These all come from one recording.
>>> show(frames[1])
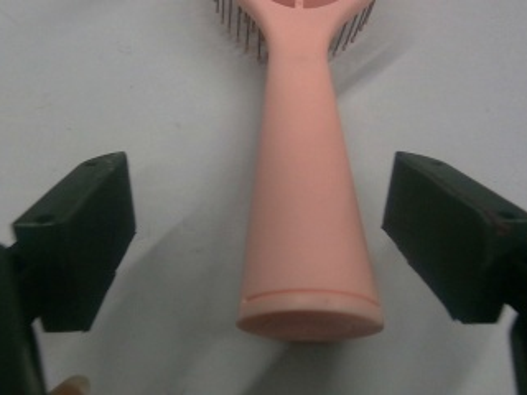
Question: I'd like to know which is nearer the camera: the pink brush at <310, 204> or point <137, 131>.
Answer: The pink brush at <310, 204>

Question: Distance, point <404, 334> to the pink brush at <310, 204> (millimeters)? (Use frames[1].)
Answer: Around 53 millimeters

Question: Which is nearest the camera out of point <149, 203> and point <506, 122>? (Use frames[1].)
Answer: Point <149, 203>

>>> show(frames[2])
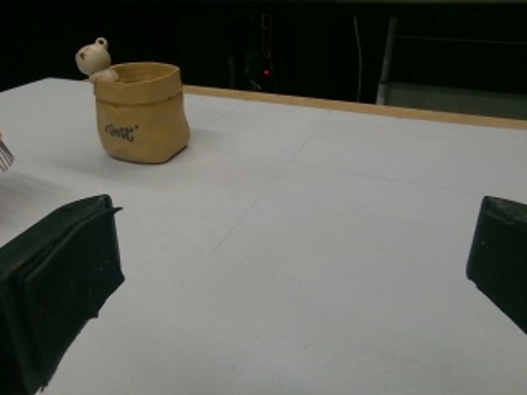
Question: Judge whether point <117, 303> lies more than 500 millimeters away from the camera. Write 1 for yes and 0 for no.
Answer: 0

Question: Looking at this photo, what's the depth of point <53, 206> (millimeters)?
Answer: Around 277 millimeters

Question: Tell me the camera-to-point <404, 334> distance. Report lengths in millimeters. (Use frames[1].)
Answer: Around 101 millimeters

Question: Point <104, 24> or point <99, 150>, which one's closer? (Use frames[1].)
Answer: Point <99, 150>

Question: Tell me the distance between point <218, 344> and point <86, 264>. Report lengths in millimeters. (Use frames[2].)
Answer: Around 113 millimeters

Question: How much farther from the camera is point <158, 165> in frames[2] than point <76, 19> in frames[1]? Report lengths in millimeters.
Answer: 176 millimeters

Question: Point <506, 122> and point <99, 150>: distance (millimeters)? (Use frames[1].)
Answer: Around 152 millimeters

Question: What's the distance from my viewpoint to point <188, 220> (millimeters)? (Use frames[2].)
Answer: Around 256 millimeters

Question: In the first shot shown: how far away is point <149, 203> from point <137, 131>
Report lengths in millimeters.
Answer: Around 31 millimeters

